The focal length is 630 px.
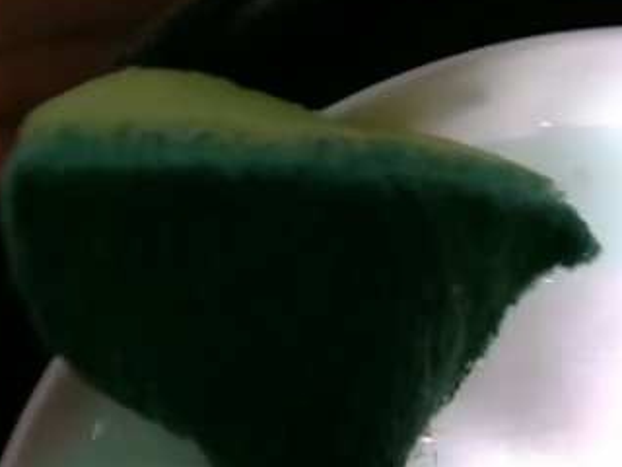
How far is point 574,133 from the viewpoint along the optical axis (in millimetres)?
103

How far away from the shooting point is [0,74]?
0.10 m

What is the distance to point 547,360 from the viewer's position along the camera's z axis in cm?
10.9

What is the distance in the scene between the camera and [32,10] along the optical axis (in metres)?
0.10

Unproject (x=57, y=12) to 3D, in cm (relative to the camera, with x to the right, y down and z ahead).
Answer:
(-3.9, -3.4, 9.8)

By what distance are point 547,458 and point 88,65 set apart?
103 millimetres

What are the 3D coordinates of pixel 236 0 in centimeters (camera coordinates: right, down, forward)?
(-1.1, -3.3, 9.2)

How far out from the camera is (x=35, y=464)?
0.10 meters

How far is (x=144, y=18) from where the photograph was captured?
99 millimetres

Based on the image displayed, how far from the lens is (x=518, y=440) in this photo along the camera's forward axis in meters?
0.11

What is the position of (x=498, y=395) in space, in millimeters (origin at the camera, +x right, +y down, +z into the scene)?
(33, 28, 109)

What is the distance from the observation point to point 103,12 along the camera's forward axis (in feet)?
0.32

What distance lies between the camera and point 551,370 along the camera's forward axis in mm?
109
